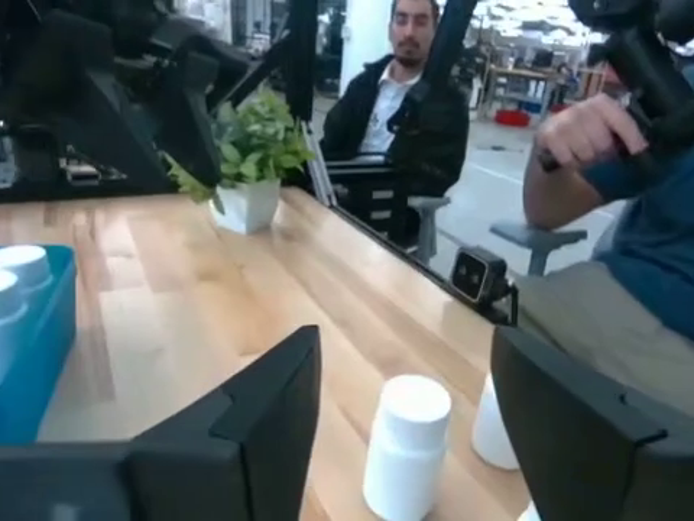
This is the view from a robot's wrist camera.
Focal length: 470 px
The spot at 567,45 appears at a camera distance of 336.1 centimetres.
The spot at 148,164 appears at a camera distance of 21.1 centimetres.
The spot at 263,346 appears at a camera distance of 39.8 centimetres.
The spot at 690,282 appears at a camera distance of 77.2 centimetres.
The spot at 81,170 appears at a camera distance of 69.4 centimetres.
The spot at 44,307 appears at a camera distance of 33.2 centimetres.
